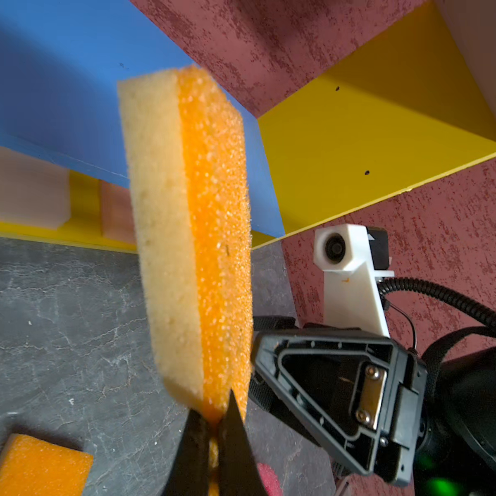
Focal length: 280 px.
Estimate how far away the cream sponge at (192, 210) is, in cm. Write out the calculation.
True size ≈ 8.3 cm
Edges: (175, 69), (219, 418)
Size in pixels = sqrt((219 - 175)^2 + (418 - 69)^2) = 352 px
Depth = focal length * true size / size in pixels = 280 * 8.3 / 352 = 6.6 cm
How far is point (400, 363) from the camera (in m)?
0.154
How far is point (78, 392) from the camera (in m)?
0.274
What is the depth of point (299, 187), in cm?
41.9
